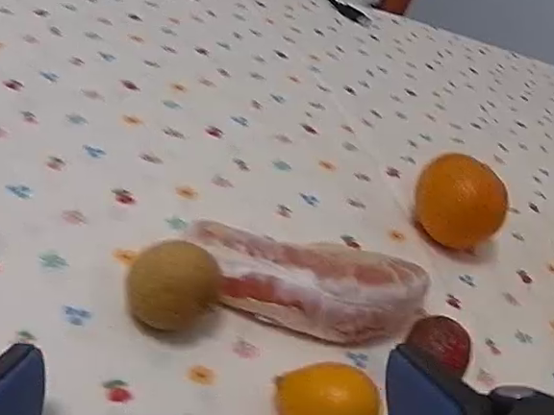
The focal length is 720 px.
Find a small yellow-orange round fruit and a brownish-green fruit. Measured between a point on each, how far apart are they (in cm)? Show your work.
Small yellow-orange round fruit: at (330, 405), depth: about 17.8 cm
Brownish-green fruit: at (175, 280), depth: about 19.5 cm
Difference in the image plane: about 5.1 cm
Depth difference = 19.5 - 17.8 = 1.7 cm
Total distance = sqrt(difference in the image plane^2 + depth difference^2) = sqrt(5.1^2 + 1.7^2) = 5.4 cm
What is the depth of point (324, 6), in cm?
53.3
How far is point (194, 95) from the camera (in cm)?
33.4
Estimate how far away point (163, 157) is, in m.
0.282
